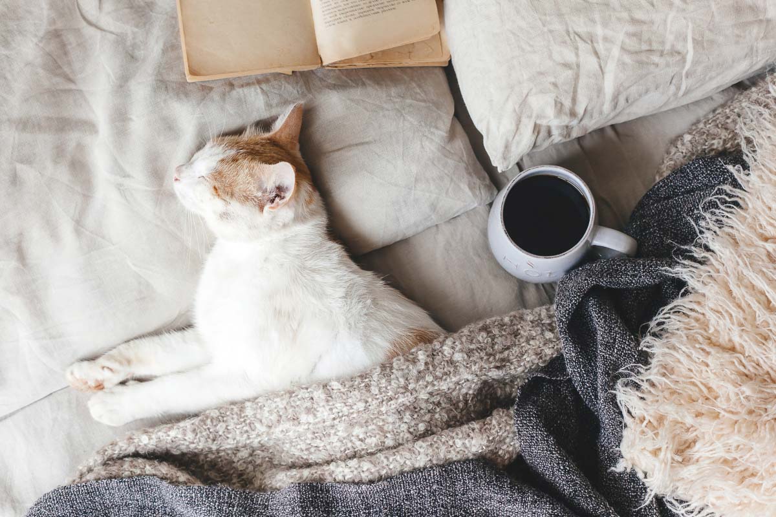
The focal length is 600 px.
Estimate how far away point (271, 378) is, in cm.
51.6
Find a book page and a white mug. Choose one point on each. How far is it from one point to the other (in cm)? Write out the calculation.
Book page: at (400, 54), depth ~ 54.9 cm
White mug: at (562, 260), depth ~ 48.7 cm
Gap across the image ~ 22.8 cm
Depth gap = 54.9 - 48.7 = 6.2 cm
Distance = sqrt(gap across the image**2 + depth gap**2) = sqrt(22.8**2 + 6.2**2) = 23.6 cm
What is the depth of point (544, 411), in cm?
47.5
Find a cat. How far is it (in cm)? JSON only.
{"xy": [255, 293], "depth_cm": 53.0}
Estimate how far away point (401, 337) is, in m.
0.52
